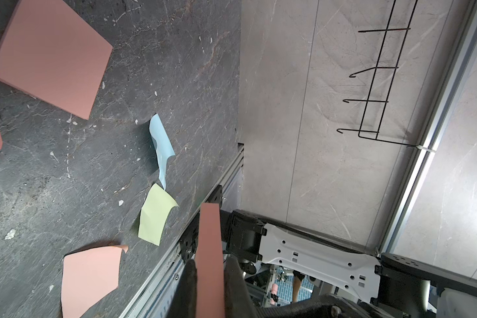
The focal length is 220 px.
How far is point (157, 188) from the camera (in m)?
0.34
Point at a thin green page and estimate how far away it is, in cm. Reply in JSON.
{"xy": [158, 203], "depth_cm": 34.6}
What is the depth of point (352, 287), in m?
0.35
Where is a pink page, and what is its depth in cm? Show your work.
Pixel: (52, 55)
Endpoints: (36, 97), (74, 11)
Size in pixels = sqrt((74 - 36)^2 + (97 - 11)^2) = 94 px
True size: about 7.6 cm
Depth = focal length * true size / size in pixels = 220 * 7.6 / 94 = 17.8 cm
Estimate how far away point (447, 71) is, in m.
0.47
